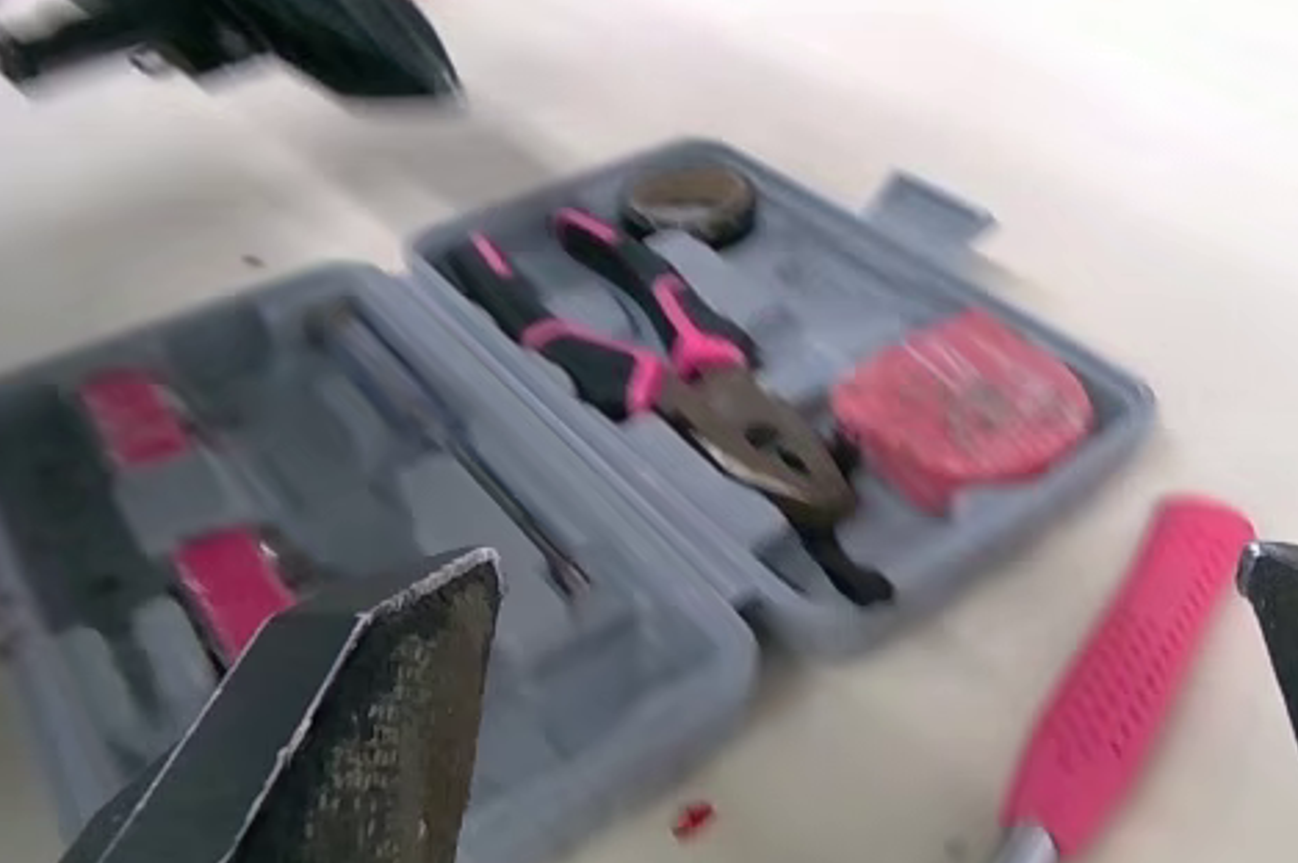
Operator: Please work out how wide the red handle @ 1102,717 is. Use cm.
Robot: 2.0cm
